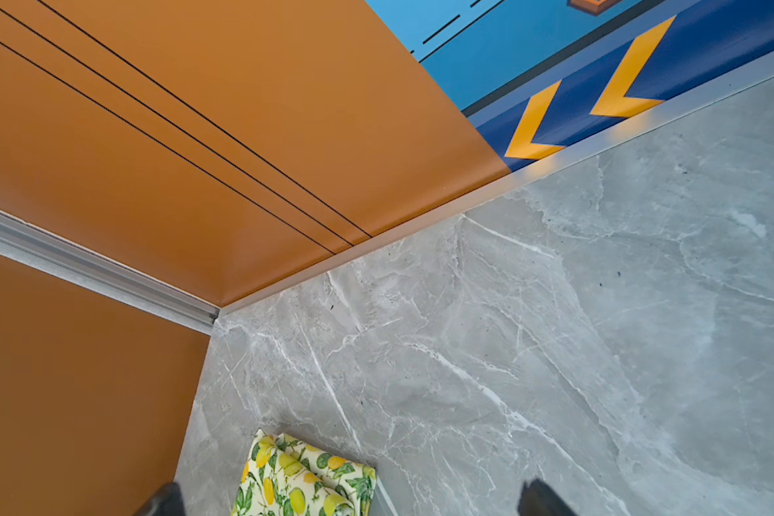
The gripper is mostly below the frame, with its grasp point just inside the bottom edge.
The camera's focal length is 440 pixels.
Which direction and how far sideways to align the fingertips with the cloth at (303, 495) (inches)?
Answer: Left: 2.0 inches
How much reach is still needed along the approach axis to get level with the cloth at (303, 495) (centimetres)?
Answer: 21.9 centimetres
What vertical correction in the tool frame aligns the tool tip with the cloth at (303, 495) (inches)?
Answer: Down: 11.5 inches
